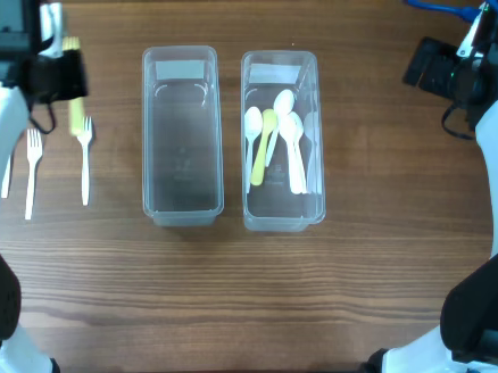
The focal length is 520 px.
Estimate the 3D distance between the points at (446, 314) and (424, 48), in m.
0.396
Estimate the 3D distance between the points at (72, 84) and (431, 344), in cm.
55.8
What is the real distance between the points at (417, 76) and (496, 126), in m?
0.242
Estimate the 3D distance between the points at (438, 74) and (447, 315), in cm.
36.3
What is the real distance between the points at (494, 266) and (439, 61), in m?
0.371
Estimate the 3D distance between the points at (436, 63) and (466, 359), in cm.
40.9
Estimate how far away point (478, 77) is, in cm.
55.3
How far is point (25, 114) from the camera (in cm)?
56.0
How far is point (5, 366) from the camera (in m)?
0.566
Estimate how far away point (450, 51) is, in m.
0.700
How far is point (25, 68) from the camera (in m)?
0.557
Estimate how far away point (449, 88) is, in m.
0.685
